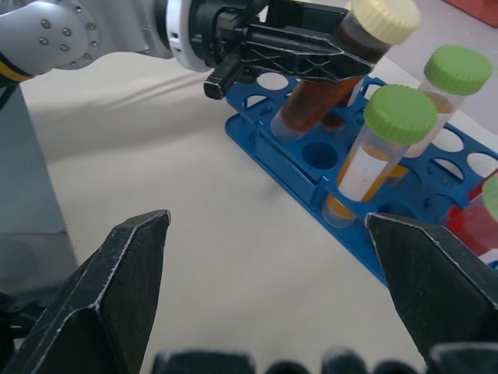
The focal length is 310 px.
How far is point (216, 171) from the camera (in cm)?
27.3
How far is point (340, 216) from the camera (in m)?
0.231
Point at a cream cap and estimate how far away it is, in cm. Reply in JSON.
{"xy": [390, 19], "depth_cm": 14.6}
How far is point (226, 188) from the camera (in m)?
0.264
